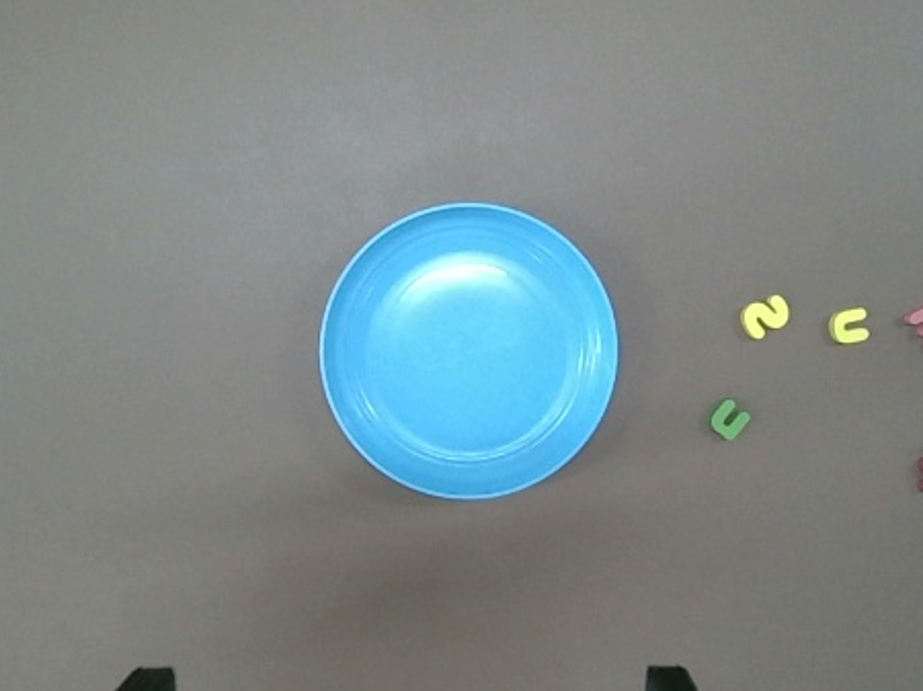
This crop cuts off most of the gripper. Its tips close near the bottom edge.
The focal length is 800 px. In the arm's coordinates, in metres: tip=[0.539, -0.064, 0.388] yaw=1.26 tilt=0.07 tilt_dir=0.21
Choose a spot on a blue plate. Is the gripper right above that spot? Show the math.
Blue plate: at (468, 333)
Going straight down, the gripper lands at: (428, 390)
Gap right in the picture: about 0.029 m
Gap up in the picture: about 0.039 m
Picture right, in the arm's axes = (cos(yaw), sin(yaw)) = (cos(1.26), sin(1.26)) = (0.306, 0.952)
Picture up, in the arm's axes = (-sin(yaw), cos(yaw)) = (-0.952, 0.306)
Move = gap right * picture right + gap up * picture up = 0.029 * (0.306, 0.952) + 0.039 * (-0.952, 0.306) = (-0.028, 0.040) m
Target = tip + move = (0.539, -0.064) + (-0.028, 0.040) = (0.511, -0.024) m
Length of the move = sqrt((-0.028)^2 + 0.040^2) = 0.049 m
Lined up (within 0.02 m)? 0.049 >= 0.02, so no
